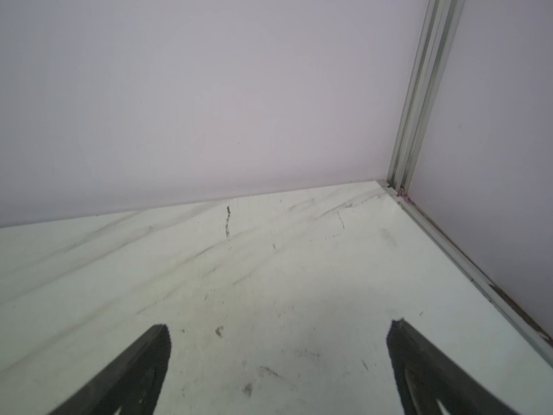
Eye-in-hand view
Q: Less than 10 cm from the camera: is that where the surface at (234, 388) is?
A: No
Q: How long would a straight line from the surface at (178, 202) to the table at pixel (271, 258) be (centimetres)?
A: 22.7 cm
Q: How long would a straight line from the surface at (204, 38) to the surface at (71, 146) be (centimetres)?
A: 25.5 cm
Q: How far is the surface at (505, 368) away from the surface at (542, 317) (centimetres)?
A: 11.2 cm
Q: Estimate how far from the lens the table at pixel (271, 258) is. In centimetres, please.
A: 30.4 cm
